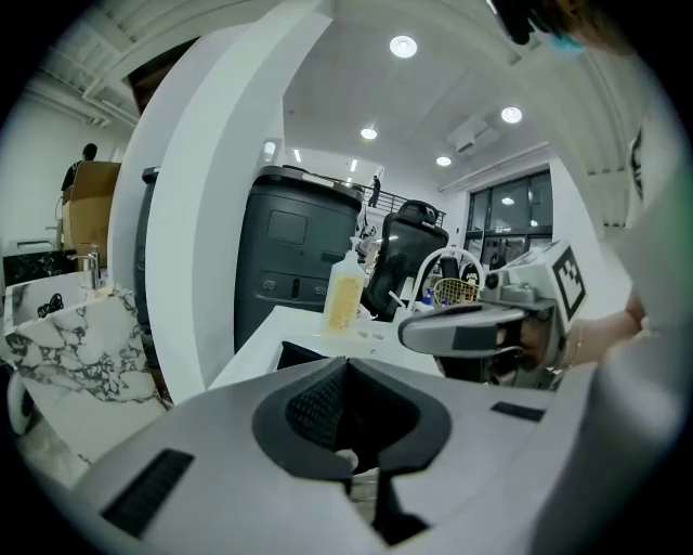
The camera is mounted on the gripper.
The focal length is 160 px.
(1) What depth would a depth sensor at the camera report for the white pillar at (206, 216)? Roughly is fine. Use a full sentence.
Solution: The white pillar at (206, 216) sits 1 foot from the camera.
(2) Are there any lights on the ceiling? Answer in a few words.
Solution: Yes, there are.
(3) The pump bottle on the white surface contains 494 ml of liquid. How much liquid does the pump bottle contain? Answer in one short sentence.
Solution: The pump bottle contains 494 ml of liquid.
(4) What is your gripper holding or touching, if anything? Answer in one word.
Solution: Nothing
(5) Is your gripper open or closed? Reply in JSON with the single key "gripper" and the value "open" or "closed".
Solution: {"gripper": "closed"}
